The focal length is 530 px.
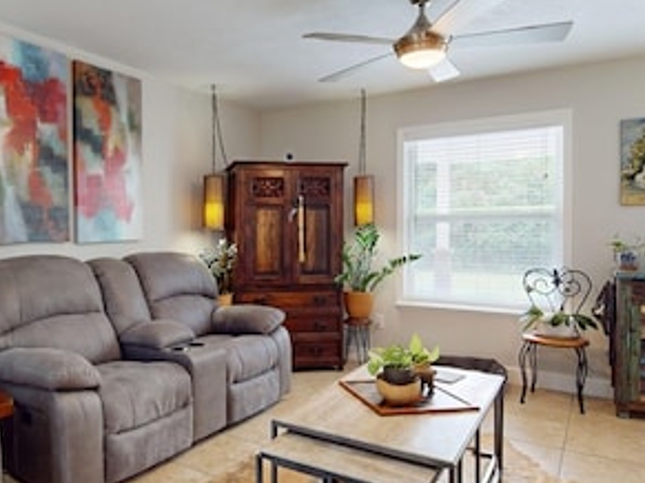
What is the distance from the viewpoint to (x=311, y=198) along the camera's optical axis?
4.64m

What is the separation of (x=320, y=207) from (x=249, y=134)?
1264 millimetres

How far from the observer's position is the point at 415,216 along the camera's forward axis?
196 inches

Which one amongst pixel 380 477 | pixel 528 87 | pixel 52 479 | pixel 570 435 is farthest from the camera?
pixel 528 87

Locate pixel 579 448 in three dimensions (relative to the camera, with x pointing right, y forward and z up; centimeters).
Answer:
(138, 332, -115)

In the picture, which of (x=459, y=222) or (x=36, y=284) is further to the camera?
(x=459, y=222)

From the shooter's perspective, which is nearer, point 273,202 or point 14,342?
point 14,342

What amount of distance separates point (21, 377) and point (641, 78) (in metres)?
4.39

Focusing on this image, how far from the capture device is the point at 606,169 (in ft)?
14.1

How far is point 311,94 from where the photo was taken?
4873 millimetres

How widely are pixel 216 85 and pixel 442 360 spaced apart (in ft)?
9.54

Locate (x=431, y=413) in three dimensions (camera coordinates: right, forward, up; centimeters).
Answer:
(39, 219, -66)

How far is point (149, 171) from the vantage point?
4.09 metres

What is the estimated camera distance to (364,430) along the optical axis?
1.98m

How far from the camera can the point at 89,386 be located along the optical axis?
2296mm

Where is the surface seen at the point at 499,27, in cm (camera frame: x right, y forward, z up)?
(100, 339, 127)

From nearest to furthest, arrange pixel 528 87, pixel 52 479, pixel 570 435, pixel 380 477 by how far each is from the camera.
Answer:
pixel 380 477
pixel 52 479
pixel 570 435
pixel 528 87

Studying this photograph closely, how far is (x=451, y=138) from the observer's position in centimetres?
476

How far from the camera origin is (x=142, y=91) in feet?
13.1

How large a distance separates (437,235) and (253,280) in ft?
5.43

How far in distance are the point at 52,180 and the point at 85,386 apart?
152 cm

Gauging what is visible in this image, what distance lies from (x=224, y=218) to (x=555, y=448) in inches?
114

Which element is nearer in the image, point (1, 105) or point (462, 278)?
point (1, 105)
